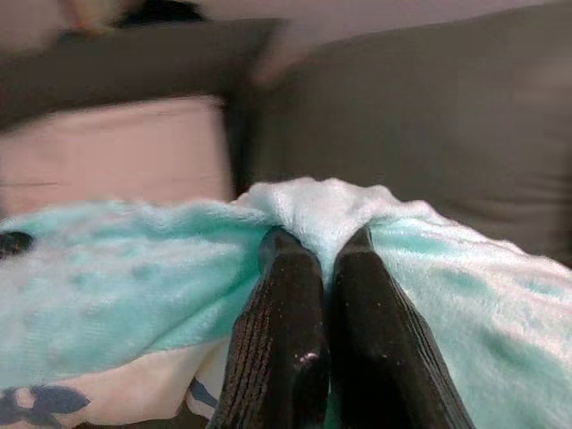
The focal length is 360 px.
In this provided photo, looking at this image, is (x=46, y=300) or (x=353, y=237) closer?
(x=353, y=237)

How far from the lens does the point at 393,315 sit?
2.48 inches

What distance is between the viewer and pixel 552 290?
3.74 inches

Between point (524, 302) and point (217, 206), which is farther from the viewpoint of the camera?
point (217, 206)

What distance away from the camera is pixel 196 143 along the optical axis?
832 mm

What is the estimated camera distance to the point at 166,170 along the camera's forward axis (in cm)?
78.2

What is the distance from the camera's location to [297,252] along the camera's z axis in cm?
7.7

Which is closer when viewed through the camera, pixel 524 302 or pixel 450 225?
pixel 524 302

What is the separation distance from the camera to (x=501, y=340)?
8.0 centimetres

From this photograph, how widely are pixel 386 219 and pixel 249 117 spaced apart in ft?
2.917

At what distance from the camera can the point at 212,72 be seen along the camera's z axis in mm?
786

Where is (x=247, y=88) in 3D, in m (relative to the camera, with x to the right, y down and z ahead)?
(-0.102, -0.306, 0.904)

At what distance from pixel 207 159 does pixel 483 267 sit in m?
0.810

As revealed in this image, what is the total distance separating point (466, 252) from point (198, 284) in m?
0.081

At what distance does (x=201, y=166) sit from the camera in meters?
0.848

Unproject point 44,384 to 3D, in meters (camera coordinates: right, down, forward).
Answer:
(-0.074, 0.052, 0.110)

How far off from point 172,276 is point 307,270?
5.8 centimetres

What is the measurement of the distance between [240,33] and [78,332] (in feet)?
2.596

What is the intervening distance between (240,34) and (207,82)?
0.125 m

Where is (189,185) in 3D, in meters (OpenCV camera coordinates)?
(-0.223, -0.060, 0.827)

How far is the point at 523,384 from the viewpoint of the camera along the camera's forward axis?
72 millimetres
